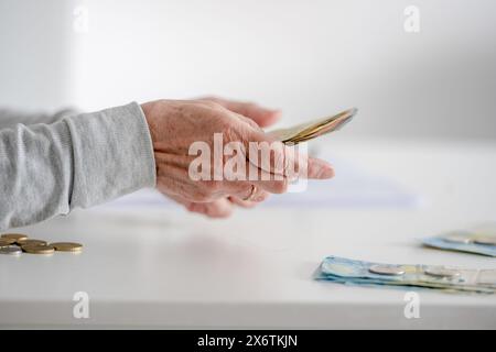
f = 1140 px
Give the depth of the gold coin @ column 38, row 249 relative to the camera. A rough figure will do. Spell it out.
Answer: eighty-four centimetres
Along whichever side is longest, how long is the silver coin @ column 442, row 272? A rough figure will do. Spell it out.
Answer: two centimetres
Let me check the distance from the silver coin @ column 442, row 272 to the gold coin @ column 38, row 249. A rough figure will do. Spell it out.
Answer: thirty centimetres
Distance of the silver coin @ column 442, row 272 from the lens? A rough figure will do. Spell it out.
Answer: seventy-eight centimetres
